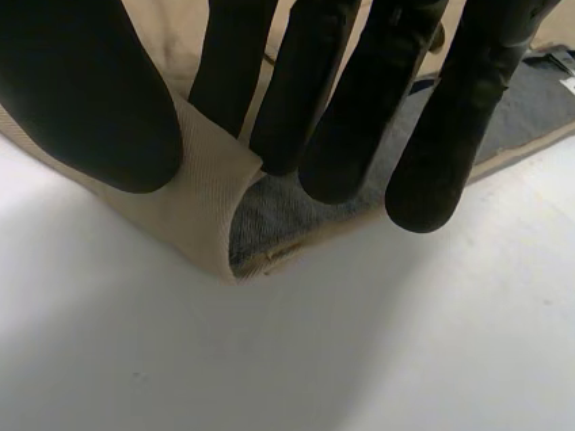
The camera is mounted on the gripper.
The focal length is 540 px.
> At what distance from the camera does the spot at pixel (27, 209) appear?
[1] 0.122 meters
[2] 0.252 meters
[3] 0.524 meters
1
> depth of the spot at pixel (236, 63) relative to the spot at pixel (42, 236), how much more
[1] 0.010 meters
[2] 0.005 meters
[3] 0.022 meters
3
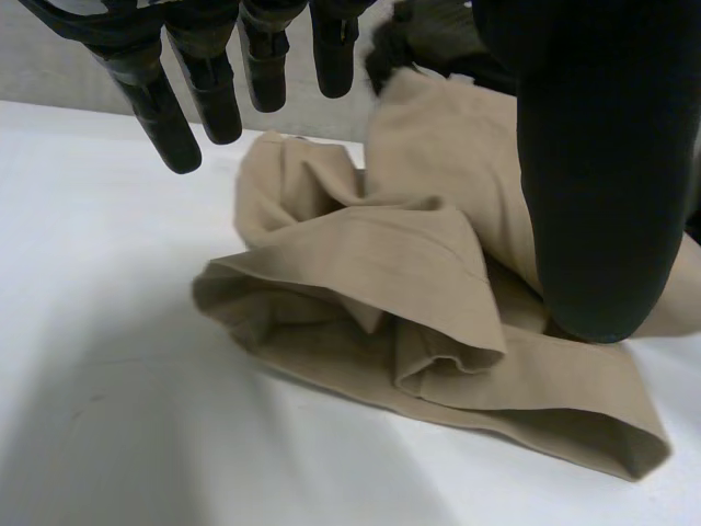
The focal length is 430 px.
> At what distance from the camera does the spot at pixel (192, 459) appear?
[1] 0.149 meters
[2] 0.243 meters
1
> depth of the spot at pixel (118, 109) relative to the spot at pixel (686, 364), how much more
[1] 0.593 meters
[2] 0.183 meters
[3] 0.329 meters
3
